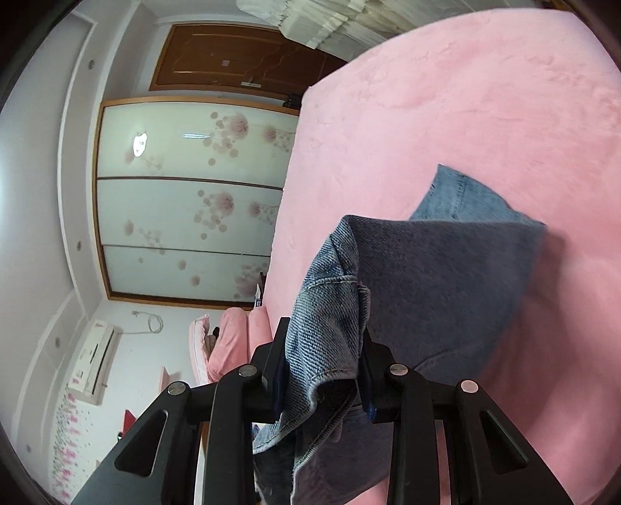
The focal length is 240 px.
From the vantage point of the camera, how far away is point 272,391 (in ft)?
0.231

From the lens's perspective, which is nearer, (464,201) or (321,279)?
(321,279)

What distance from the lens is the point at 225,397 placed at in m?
0.061

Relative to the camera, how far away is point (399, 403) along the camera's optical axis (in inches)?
2.48

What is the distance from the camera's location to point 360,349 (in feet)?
0.287

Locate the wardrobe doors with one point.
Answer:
(186, 202)

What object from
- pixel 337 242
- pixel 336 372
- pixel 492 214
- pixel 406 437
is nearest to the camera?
pixel 406 437

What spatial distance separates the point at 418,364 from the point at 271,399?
0.127 metres

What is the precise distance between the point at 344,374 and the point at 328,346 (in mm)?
11

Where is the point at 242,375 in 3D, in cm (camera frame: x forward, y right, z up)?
(7.2, -2.3, -3.8)

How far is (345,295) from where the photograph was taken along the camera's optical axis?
0.091 meters

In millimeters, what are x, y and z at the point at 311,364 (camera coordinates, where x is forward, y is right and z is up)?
(77, 0, -34)

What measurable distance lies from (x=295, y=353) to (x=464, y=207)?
1.198ft

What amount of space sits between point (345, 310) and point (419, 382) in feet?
0.127

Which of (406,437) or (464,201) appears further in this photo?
(464,201)

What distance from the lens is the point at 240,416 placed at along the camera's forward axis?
5.5 cm

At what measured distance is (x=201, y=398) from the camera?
66 mm

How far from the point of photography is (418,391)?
6.3 centimetres
